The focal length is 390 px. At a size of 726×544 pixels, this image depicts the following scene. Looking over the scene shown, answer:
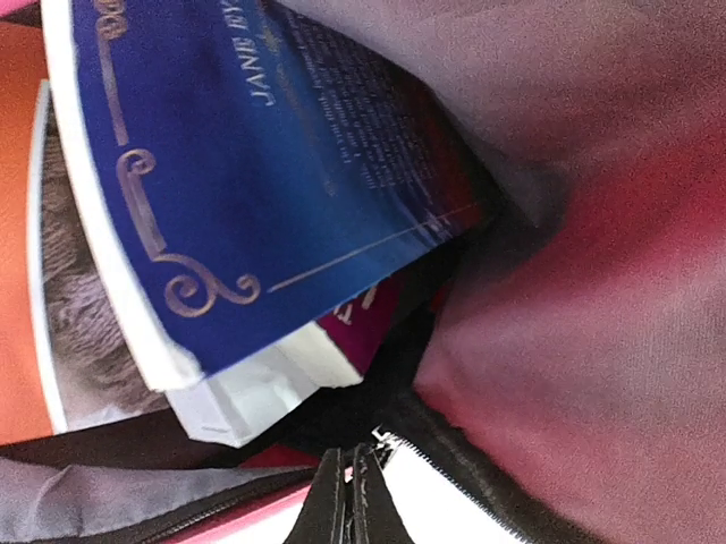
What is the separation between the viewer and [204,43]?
7.5cm

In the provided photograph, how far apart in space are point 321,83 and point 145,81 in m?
0.056

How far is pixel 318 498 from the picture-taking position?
0.068 meters

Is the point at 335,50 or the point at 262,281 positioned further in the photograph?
the point at 335,50

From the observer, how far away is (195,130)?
69 mm

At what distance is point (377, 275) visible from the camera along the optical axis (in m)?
0.093

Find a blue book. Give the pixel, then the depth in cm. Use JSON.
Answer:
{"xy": [262, 170], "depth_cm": 7.9}

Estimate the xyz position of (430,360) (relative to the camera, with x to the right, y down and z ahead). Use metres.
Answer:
(0.029, 0.036, 0.141)

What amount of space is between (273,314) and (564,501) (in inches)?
3.23

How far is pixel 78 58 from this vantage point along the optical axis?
0.051 meters

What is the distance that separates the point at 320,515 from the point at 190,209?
2.41 inches

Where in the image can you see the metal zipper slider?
(385, 440)

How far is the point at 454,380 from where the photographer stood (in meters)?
0.124

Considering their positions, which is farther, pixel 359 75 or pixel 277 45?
pixel 359 75

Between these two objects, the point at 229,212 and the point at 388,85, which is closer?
the point at 229,212

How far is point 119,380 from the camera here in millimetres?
124

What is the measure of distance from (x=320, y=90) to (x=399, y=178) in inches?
1.54

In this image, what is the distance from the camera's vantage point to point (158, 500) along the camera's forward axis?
0.097 meters

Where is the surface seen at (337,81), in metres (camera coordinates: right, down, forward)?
(-0.005, -0.057, 0.111)
